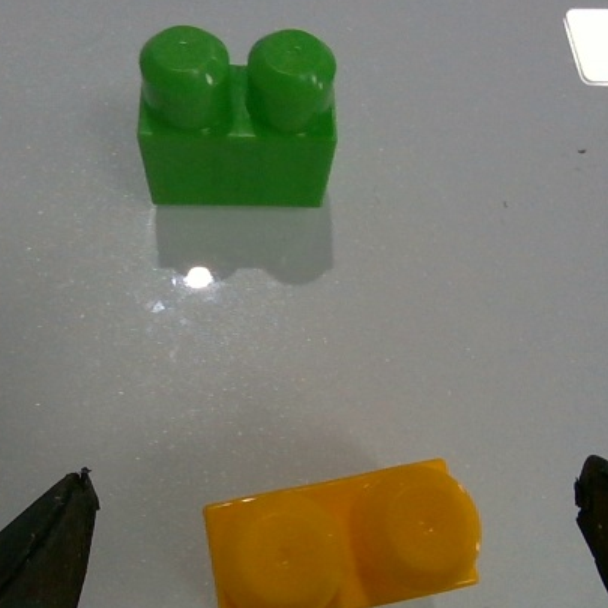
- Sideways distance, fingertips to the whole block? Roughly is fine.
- 9 mm to the right
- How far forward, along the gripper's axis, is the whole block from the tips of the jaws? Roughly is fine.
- 14 mm
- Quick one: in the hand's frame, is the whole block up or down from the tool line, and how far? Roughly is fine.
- 38 mm down
